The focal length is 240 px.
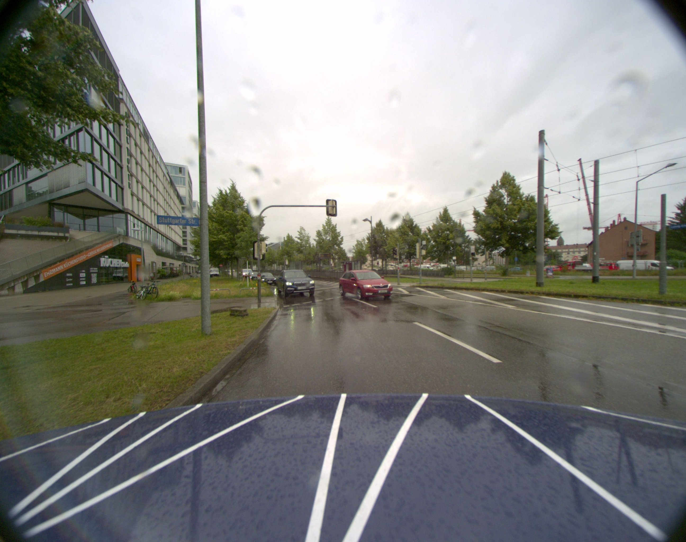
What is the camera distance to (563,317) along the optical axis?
6815mm

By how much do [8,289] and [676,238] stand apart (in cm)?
11993

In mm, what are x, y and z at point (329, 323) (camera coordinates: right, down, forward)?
(-468, 1566, 7647)

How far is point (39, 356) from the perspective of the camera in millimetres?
5008

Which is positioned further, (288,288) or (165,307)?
(288,288)

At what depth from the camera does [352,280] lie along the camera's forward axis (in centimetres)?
1289

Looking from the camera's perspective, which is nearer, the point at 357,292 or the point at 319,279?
the point at 357,292

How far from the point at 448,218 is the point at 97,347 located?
46055 millimetres

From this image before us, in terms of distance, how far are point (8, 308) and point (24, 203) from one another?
116 feet

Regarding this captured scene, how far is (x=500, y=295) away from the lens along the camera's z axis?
11.8 m

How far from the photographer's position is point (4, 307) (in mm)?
11538

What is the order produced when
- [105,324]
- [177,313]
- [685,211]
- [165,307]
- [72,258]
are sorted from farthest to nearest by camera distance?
[685,211] > [72,258] > [165,307] > [177,313] > [105,324]

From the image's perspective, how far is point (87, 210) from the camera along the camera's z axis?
32.6 metres

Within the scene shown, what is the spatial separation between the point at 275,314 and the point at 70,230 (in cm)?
3229

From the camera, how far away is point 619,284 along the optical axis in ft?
53.0

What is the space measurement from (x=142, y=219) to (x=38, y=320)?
4050cm

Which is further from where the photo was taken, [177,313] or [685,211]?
[685,211]

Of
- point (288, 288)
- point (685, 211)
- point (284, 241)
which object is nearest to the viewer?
point (288, 288)

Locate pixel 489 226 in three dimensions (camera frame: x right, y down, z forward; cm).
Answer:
(2033, -656, 3382)

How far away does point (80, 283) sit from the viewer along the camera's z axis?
74.9 feet

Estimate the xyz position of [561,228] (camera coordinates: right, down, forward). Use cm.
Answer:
(2920, -610, 3244)

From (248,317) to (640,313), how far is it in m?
12.2

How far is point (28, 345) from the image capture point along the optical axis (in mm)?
5800
